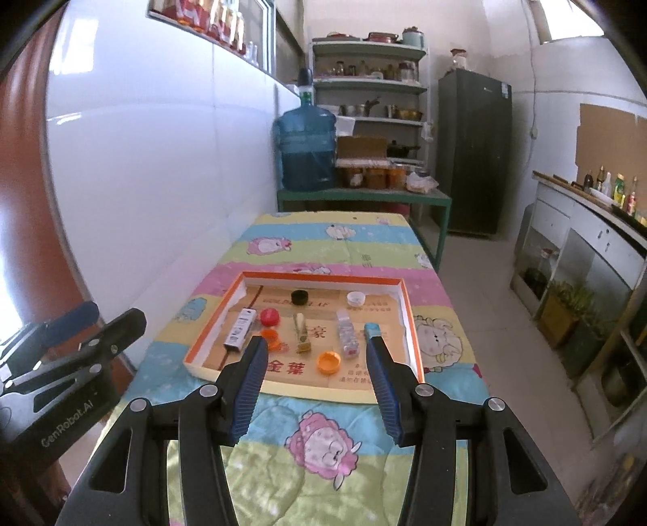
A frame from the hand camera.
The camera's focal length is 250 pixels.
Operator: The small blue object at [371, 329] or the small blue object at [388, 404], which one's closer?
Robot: the small blue object at [388, 404]
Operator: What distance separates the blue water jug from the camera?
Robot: 982 mm
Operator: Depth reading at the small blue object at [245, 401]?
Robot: 84 mm
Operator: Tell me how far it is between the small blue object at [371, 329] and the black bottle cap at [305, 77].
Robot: 1094 mm
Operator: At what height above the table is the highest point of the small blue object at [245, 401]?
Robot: 193 mm
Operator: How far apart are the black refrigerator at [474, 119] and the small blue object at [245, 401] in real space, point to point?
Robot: 2247 mm
